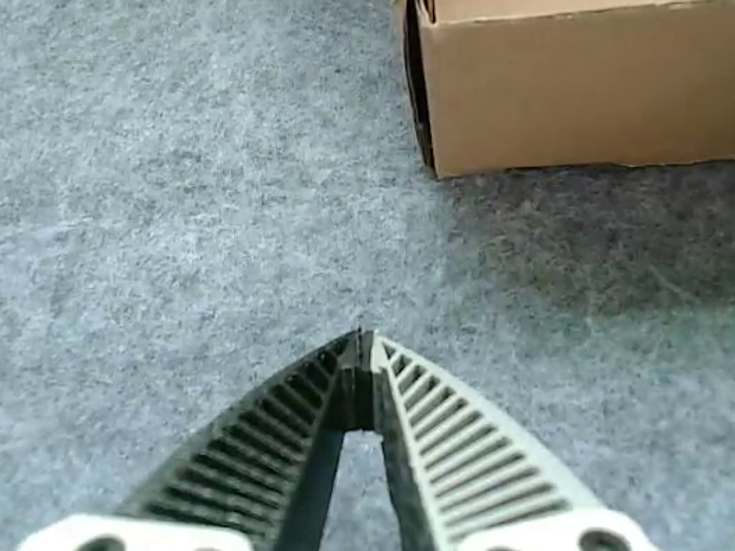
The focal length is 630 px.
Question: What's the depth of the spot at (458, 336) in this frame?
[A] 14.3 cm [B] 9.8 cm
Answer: [A] 14.3 cm

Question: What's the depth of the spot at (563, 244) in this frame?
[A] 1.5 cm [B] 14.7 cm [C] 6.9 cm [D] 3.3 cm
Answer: [B] 14.7 cm

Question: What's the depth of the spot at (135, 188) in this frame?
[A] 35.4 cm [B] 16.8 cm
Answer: [B] 16.8 cm

